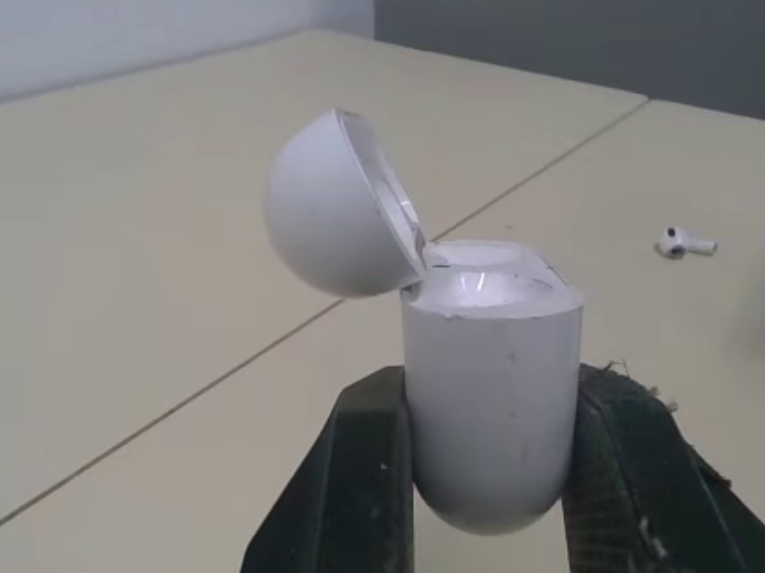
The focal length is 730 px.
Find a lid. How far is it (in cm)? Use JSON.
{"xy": [339, 211], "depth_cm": 7.5}
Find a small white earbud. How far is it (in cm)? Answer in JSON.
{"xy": [676, 242], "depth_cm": 36.1}
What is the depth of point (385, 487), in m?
0.067
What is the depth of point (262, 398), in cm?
27.1
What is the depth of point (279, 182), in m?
0.078
